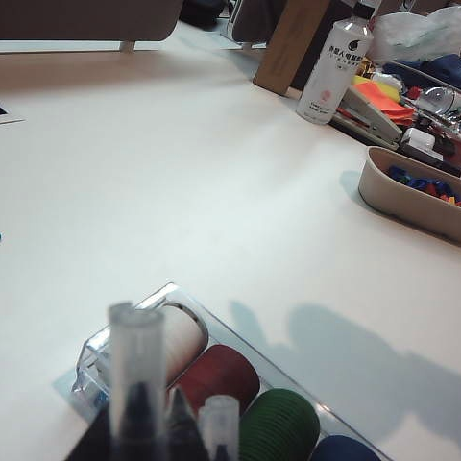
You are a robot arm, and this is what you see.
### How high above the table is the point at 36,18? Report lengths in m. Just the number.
0.050

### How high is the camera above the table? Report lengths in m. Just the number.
0.229

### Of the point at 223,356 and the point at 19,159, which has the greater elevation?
point at 223,356

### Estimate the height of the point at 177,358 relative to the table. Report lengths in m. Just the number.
0.035

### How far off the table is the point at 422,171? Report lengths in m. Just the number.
0.040

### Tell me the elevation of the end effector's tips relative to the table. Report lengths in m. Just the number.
0.142

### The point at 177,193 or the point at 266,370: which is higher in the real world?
point at 266,370

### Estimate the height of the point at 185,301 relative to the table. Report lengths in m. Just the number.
0.041

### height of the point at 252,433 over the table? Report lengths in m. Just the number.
0.037

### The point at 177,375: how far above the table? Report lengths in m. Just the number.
0.031

